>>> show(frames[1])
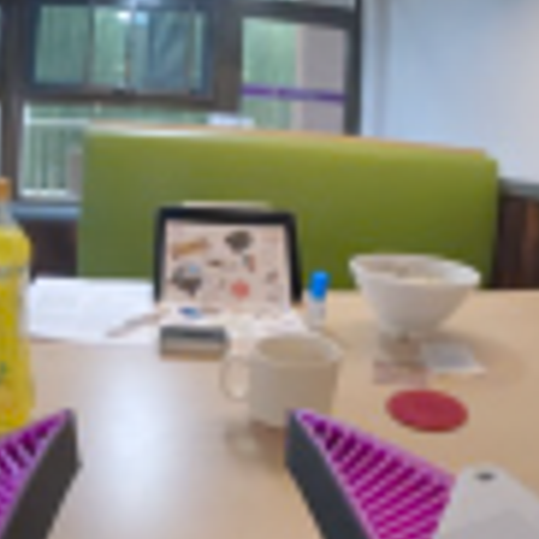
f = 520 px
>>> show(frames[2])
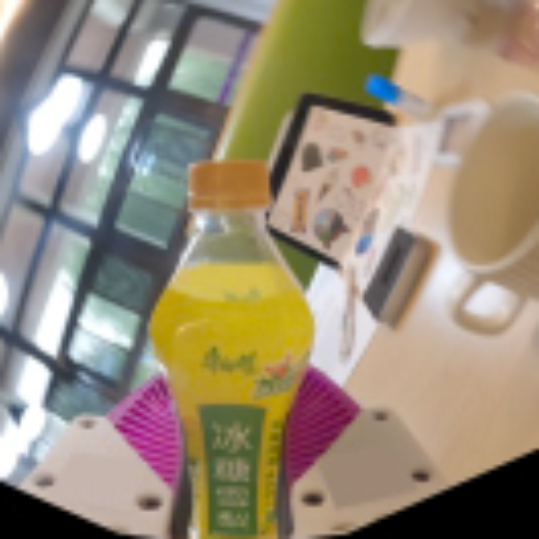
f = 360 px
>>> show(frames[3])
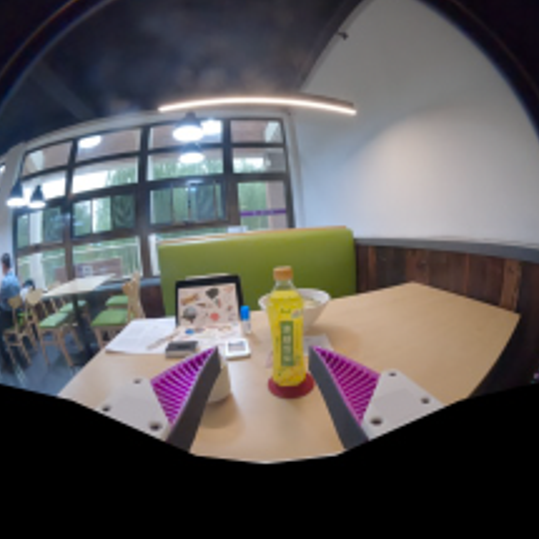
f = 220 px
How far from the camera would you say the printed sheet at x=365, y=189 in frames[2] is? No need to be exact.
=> Roughly 0.5 m
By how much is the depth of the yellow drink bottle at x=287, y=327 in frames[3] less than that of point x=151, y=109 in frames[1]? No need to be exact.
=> 2.7 m
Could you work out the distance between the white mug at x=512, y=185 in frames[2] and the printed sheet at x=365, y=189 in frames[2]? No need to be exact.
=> Roughly 0.4 m
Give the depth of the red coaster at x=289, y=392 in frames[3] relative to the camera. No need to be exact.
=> Roughly 0.4 m
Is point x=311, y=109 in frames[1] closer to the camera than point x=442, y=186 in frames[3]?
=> No
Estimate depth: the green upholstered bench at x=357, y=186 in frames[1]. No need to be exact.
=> Roughly 1.6 m
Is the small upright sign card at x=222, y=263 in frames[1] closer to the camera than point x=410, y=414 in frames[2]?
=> No
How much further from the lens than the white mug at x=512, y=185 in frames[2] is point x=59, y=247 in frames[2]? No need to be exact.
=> Roughly 2.7 m
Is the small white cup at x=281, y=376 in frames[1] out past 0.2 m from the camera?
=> Yes
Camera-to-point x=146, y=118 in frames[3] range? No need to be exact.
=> Roughly 2.3 m
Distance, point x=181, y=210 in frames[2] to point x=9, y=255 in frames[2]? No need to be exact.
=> Roughly 1.8 m
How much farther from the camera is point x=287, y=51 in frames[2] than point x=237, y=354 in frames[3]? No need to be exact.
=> 0.5 m
